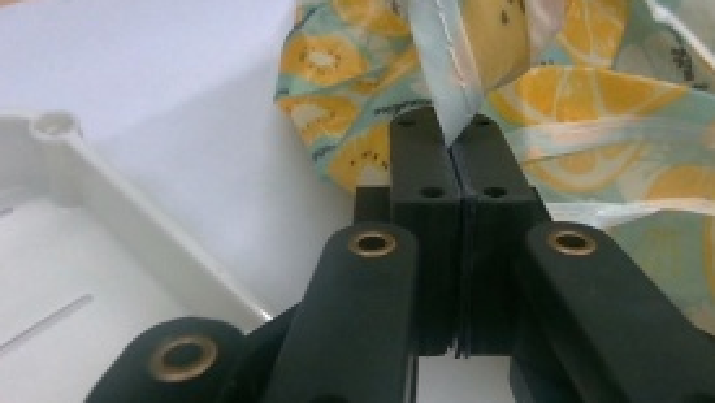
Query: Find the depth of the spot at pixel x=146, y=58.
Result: It's 307 millimeters away.
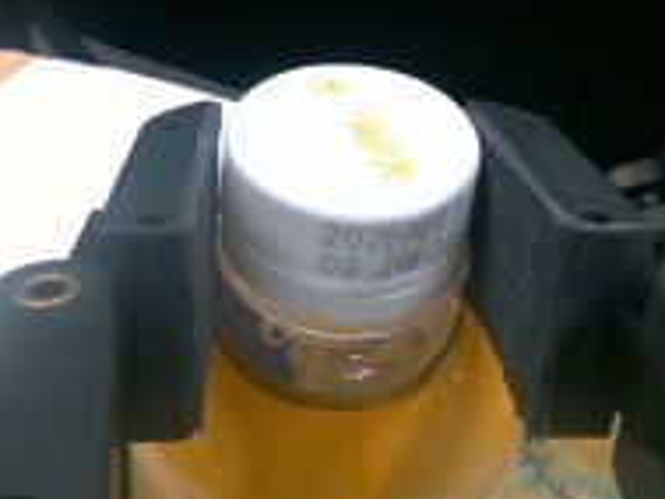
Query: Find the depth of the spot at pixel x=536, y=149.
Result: It's 94 millimeters away.
